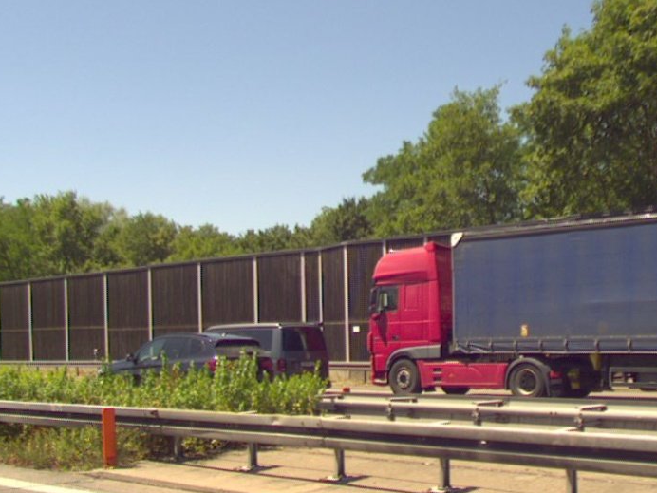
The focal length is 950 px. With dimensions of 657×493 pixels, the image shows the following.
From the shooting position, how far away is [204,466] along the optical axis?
11162mm

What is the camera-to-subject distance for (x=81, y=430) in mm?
12035

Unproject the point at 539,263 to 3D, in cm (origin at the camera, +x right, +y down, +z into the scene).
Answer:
(493, 38, 2198)

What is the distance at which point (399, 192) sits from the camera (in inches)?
1741

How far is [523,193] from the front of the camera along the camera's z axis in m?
36.9

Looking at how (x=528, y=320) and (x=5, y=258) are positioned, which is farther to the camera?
(x=5, y=258)

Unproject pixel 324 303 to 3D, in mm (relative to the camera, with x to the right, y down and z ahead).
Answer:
(-143, 2271, 38808)

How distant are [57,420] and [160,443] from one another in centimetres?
228

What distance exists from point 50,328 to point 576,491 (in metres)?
49.2

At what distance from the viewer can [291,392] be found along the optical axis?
41.1ft

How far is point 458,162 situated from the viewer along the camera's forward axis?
120 feet

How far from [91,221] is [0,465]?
65.2 m

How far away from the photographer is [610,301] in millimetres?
20621

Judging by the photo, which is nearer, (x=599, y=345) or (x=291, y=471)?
(x=291, y=471)

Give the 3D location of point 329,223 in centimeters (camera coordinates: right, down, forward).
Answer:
(15, -169, 7661)

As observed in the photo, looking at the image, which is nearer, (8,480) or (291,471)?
(291,471)

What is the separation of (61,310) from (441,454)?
158 ft

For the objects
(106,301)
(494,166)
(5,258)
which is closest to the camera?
(494,166)

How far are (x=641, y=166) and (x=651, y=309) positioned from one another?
18.7 meters

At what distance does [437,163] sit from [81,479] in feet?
91.0

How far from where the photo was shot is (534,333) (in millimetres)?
21897

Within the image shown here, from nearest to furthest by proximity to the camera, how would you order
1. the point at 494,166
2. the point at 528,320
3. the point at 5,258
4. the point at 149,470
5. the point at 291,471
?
the point at 291,471
the point at 149,470
the point at 528,320
the point at 494,166
the point at 5,258

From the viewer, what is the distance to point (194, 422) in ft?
34.0
